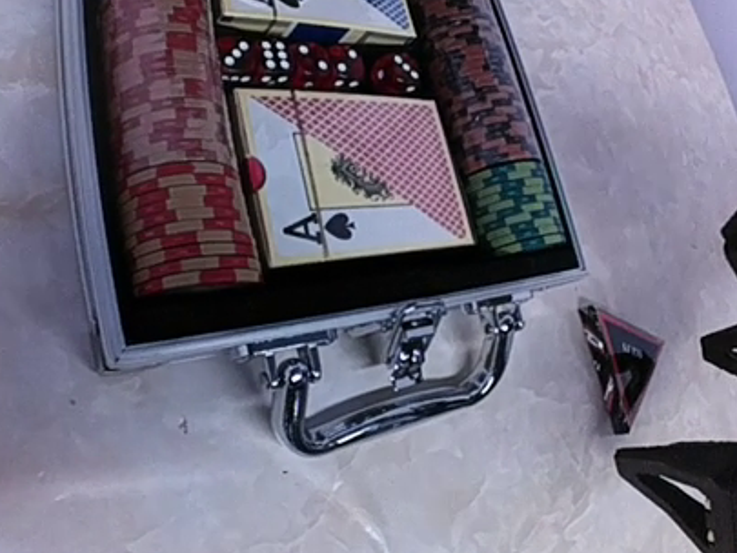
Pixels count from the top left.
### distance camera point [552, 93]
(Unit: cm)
around 35.7 cm

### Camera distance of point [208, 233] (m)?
around 0.171 m

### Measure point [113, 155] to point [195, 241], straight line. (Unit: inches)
around 1.6 in

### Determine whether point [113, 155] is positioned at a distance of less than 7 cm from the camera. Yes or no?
no

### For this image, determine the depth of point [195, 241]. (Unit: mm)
around 169 mm

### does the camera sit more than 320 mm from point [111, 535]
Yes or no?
no

